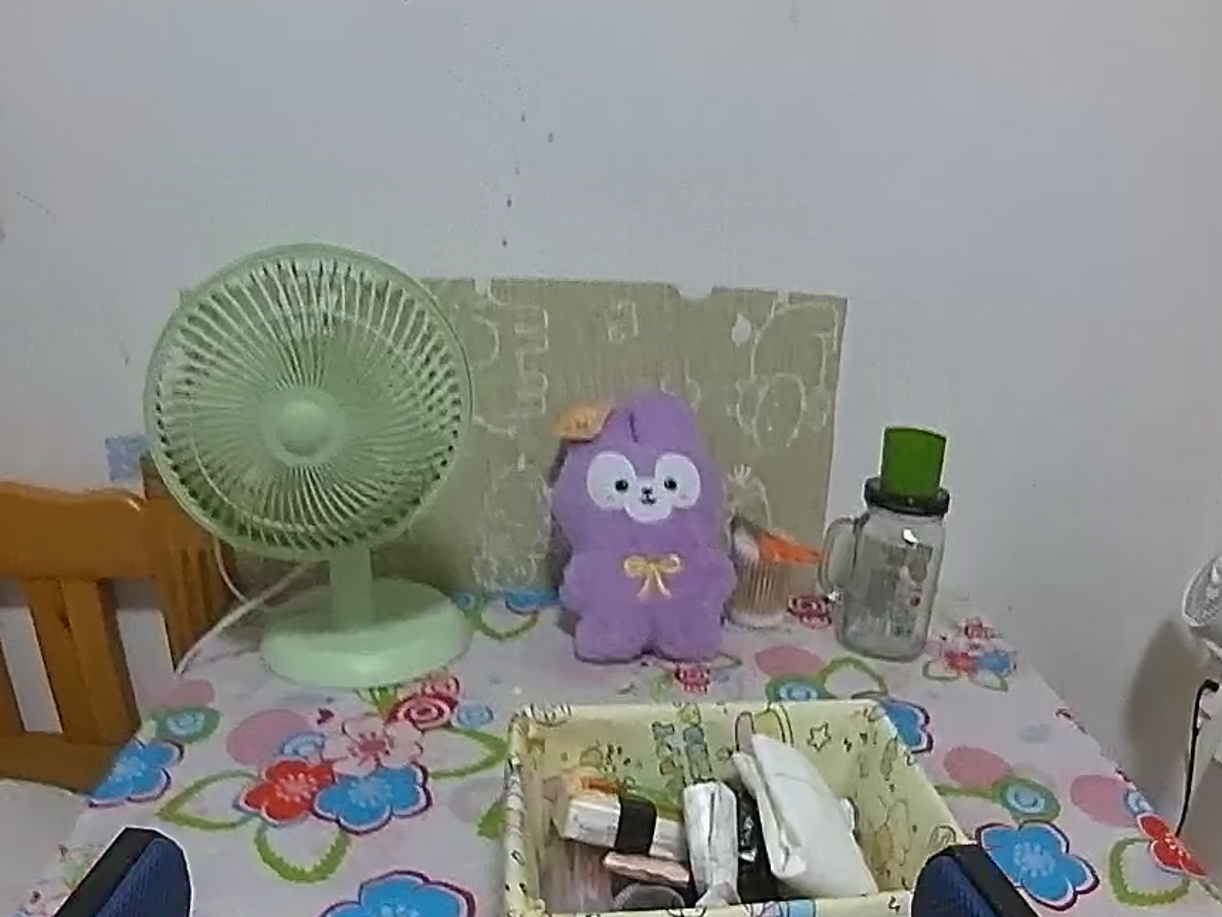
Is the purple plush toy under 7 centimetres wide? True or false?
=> false
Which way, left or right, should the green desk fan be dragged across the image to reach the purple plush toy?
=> right
